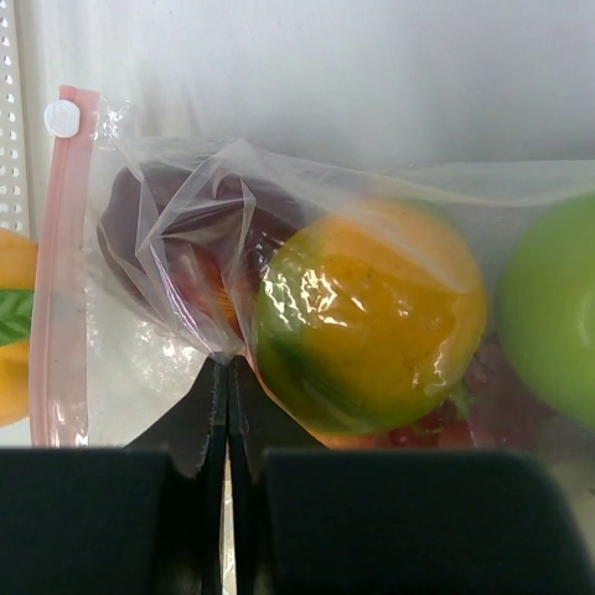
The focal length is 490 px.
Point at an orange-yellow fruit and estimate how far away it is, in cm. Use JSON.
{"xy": [370, 319], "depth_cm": 12.1}
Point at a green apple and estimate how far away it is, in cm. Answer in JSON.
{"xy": [559, 304], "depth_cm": 12.8}
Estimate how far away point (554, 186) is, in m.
0.18
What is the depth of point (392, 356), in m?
0.12
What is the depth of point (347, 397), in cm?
12.5
